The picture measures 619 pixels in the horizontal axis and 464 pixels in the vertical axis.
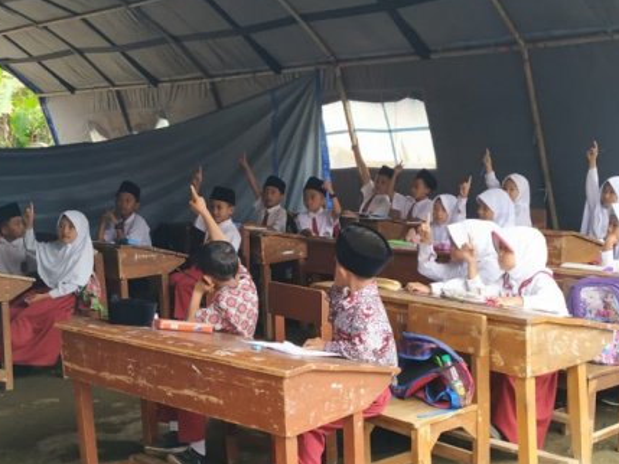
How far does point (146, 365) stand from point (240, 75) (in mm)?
9207

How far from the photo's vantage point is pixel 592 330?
4313 millimetres

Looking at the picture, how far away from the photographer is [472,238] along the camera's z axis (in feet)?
17.2

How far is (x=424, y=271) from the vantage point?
20.7 feet

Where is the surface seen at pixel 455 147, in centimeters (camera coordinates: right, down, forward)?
(167, -97, 1021)

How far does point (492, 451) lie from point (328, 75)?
7234 millimetres

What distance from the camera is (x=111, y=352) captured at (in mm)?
3987

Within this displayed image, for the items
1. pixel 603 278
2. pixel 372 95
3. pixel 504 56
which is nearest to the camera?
pixel 603 278

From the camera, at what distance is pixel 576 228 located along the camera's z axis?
919 cm

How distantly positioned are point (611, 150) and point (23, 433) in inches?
241

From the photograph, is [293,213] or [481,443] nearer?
[481,443]

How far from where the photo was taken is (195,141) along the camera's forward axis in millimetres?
9298

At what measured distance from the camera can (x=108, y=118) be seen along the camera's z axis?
15.4 metres

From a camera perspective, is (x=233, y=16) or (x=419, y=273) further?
(x=233, y=16)

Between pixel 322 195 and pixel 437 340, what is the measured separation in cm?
517

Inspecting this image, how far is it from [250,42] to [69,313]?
5626mm

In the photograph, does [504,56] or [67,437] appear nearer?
[67,437]

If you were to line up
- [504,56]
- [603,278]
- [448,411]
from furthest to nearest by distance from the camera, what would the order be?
[504,56], [603,278], [448,411]

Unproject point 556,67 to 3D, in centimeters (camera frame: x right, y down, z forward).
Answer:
(245, -164, 885)

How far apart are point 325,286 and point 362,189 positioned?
19.5 ft

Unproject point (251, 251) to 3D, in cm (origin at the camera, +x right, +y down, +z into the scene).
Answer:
(-56, 19, 849)

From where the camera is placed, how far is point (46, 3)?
12.5 metres

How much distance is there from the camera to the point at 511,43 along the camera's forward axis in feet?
29.8
